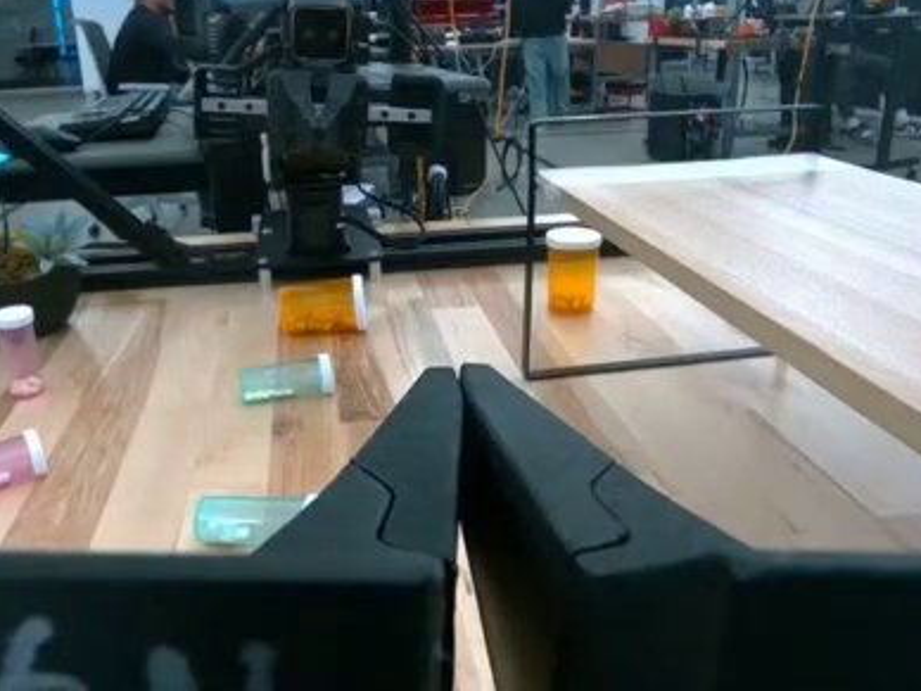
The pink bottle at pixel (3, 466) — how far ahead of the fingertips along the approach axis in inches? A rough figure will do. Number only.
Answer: 11
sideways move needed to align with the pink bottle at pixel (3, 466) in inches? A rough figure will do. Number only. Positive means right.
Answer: -9
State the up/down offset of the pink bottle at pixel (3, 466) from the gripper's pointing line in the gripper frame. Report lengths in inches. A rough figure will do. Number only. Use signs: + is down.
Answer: 8
